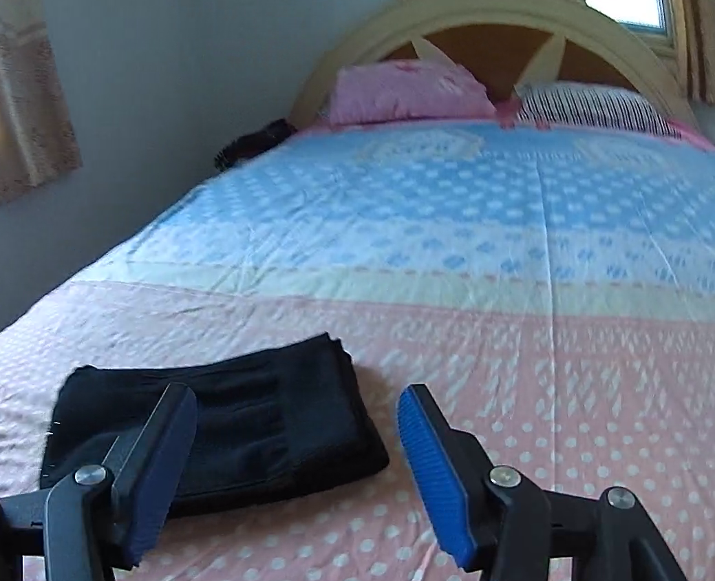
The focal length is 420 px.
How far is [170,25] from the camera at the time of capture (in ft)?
5.37

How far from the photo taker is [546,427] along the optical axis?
302 mm

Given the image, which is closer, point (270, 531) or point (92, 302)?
point (270, 531)

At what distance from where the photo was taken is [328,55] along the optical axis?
5.628 feet

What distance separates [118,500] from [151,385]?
315 mm

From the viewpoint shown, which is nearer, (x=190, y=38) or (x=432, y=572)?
(x=432, y=572)

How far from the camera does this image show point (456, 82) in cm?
131.5

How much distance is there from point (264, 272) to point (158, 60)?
1668 millimetres

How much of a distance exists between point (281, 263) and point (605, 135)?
1104mm

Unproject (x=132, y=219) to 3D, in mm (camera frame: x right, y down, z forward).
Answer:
(-943, -300, 1587)

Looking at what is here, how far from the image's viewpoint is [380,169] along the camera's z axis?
3.066 feet

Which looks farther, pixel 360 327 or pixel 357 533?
pixel 360 327

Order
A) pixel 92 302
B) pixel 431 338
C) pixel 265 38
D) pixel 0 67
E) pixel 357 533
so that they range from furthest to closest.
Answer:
1. pixel 265 38
2. pixel 0 67
3. pixel 92 302
4. pixel 431 338
5. pixel 357 533

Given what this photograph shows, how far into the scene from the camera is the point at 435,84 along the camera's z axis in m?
1.31

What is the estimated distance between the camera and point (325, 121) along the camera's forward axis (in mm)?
1604

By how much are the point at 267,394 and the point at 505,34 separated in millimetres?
1733

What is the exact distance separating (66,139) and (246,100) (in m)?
1.02

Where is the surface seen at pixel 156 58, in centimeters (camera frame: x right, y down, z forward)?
(-90.4, -109.7, 159.5)

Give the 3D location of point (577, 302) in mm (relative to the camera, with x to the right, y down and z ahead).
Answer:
(252, 14, 435)

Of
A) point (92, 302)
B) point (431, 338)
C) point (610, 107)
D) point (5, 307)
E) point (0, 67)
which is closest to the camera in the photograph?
point (431, 338)

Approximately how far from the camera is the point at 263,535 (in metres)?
0.25

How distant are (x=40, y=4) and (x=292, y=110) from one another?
127.8 centimetres

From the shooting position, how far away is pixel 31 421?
340 mm
